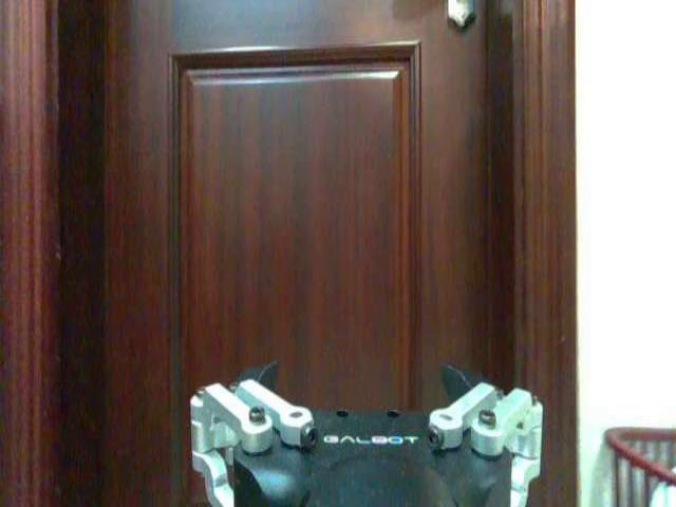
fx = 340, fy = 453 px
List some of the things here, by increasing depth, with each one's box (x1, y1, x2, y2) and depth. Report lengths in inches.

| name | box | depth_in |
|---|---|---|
| red basket | [605, 428, 676, 507] | 15.7 |
| brown wooden door | [101, 0, 499, 505] | 23.9 |

